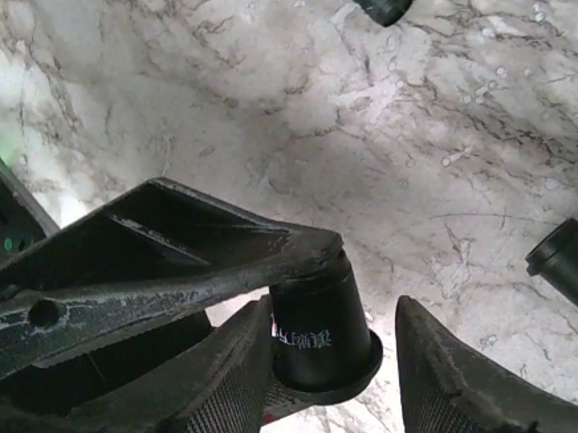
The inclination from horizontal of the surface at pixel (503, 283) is 0°.
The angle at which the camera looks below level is 59°.
